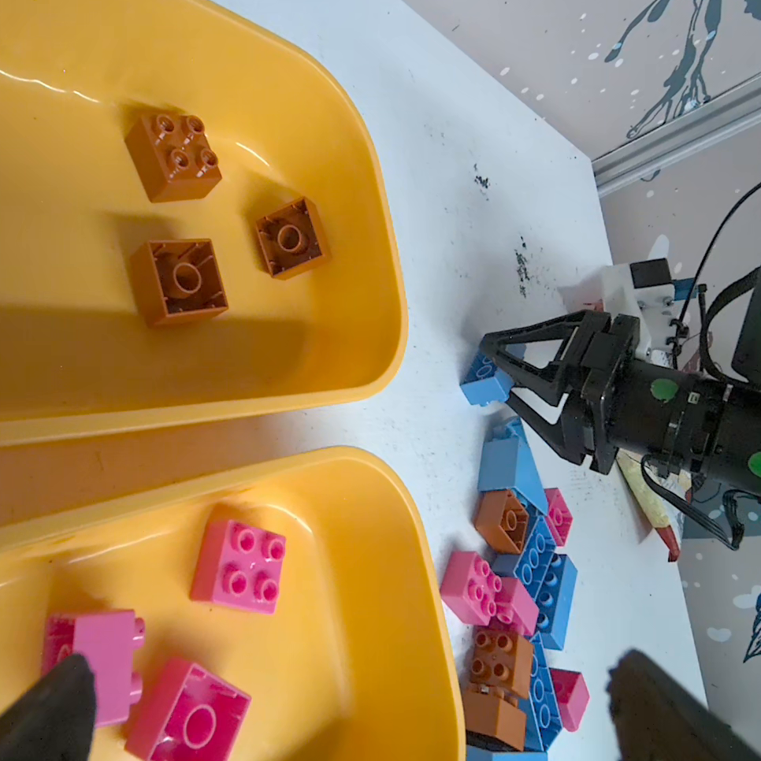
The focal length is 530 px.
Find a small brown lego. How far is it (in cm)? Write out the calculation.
Position in the image: (172, 154)
Endpoints: (137, 170), (207, 141)
Apparent span = sqrt((207 - 137)**2 + (170 - 141)**2) = 76 px
Physical span ~ 3.6 cm
Depth = focal length * physical span / apparent span = 530 * 3.6 / 76 = 25.1 cm
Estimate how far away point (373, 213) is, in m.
0.282
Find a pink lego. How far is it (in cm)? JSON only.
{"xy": [193, 711], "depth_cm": 19.5}
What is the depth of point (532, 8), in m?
0.537
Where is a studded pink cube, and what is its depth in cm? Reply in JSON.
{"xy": [104, 636], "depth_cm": 17.2}
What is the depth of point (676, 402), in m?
0.321
